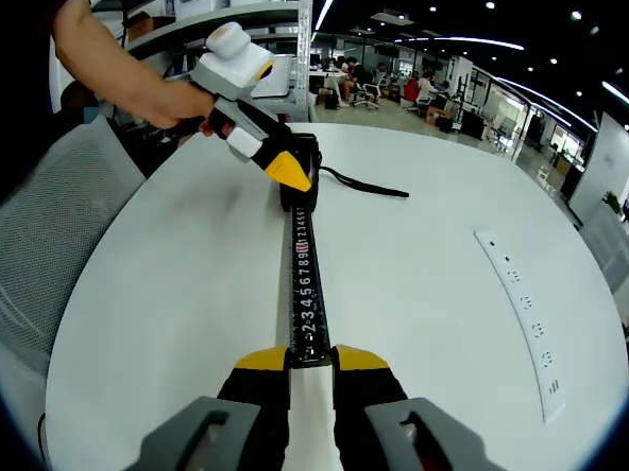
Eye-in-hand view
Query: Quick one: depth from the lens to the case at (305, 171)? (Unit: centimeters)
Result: 24.6 centimeters
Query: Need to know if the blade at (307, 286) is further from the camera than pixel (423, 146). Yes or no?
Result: no
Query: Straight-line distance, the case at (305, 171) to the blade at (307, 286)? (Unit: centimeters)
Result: 14.3 centimeters
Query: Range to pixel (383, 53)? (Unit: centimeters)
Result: 407.4 centimeters
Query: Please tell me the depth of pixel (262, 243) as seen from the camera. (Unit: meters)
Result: 0.240 meters
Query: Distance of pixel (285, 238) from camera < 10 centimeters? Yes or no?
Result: no
